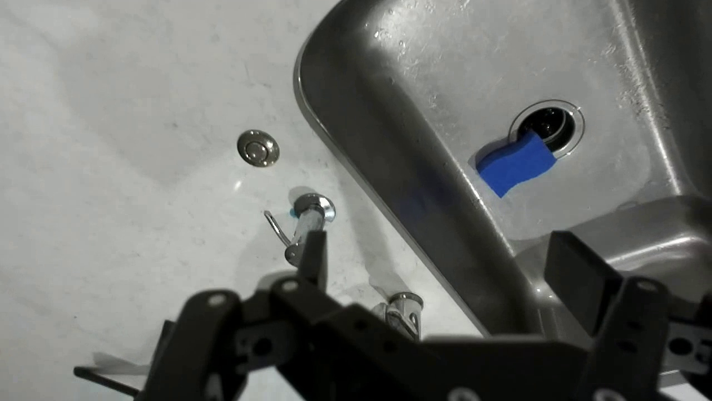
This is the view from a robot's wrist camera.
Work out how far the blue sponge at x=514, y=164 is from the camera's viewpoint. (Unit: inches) 27.1
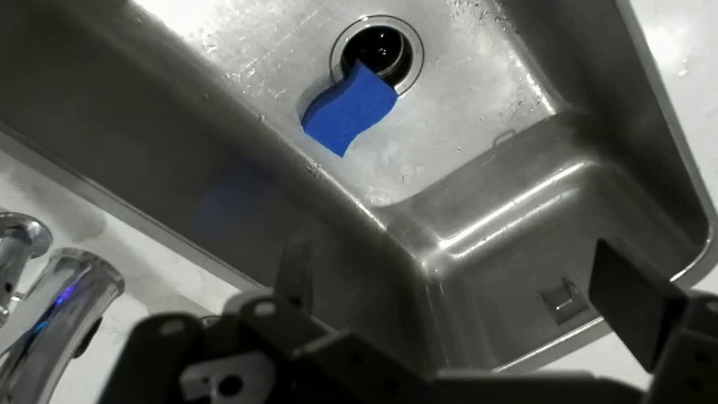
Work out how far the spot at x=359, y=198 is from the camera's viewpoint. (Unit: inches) 30.3
